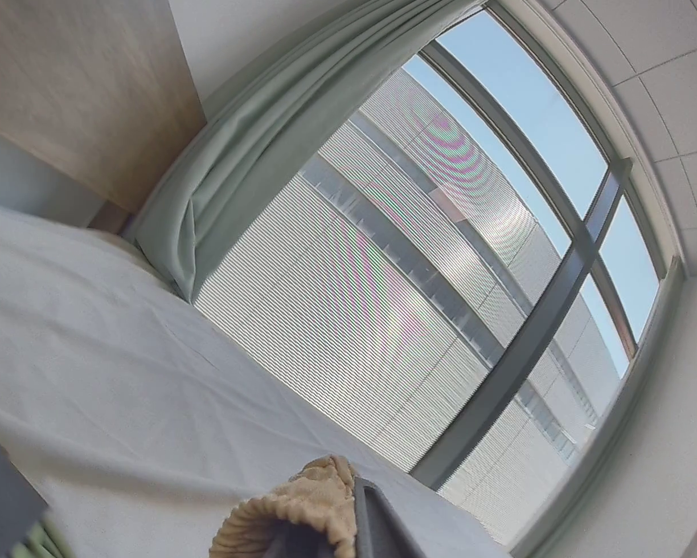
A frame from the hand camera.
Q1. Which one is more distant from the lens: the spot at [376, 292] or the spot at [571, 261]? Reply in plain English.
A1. The spot at [571, 261] lies farther out.

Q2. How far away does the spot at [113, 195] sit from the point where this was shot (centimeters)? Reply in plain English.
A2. The spot at [113, 195] sits about 67.9 cm away.

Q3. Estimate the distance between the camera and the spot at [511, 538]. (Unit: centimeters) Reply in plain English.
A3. Depth: 124.2 cm.

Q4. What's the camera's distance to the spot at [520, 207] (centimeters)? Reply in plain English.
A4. Its depth is about 144.8 cm.

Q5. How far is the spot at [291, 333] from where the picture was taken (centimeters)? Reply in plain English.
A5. It's roughly 104.7 cm from the lens.

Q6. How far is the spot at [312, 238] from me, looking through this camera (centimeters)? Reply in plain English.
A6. The camera is 107.6 cm from the spot at [312, 238].

